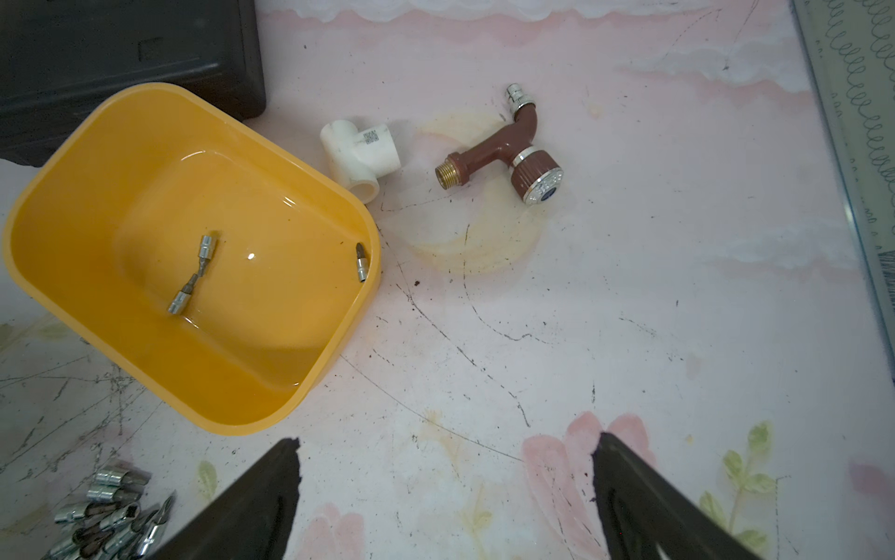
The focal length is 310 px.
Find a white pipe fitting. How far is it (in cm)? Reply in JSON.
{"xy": [361, 154], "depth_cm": 25.7}
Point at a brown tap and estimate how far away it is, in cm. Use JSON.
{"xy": [536, 178], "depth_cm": 25.2}
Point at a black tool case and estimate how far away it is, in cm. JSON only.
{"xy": [79, 49], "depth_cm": 24.3}
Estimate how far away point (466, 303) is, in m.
0.27
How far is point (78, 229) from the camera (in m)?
0.24
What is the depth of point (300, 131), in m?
0.30
